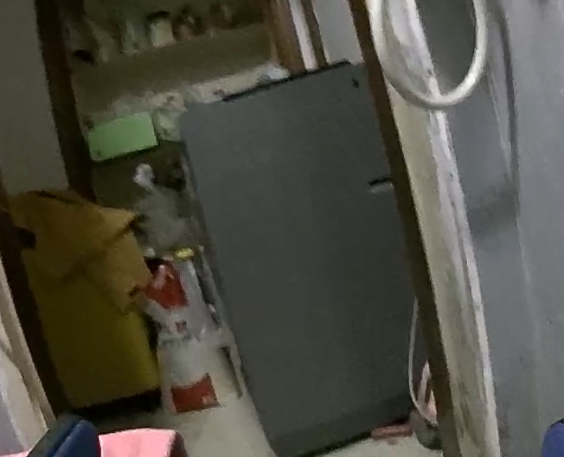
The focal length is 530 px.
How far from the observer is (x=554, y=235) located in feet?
2.26

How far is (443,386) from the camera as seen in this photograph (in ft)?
2.97

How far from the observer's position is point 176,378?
5.408ft

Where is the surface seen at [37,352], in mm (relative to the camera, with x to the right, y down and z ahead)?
(-415, 203, 813)

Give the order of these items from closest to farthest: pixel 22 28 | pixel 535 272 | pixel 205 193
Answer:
pixel 535 272, pixel 205 193, pixel 22 28

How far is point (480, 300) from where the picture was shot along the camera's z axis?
79.9 cm

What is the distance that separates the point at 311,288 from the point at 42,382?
1.952 ft

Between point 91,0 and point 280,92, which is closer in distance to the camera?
point 280,92

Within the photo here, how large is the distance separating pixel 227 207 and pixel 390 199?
1.192 ft

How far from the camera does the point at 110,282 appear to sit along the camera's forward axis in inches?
64.49

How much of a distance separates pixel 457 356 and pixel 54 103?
1.69 meters

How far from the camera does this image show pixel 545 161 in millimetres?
673

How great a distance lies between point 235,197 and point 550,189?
2.086 feet

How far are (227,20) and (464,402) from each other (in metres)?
1.68

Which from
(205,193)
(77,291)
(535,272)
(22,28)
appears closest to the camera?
(535,272)

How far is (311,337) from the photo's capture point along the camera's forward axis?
115.5 centimetres

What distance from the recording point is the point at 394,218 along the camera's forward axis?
1.18 meters

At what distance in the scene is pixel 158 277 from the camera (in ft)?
5.46

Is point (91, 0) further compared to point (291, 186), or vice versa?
point (91, 0)

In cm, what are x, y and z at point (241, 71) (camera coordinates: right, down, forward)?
(-16.1, -61.4, 201.3)

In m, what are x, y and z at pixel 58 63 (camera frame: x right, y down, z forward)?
(-0.862, -0.642, 1.854)

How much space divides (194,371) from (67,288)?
0.50m

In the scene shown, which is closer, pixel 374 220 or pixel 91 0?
pixel 374 220
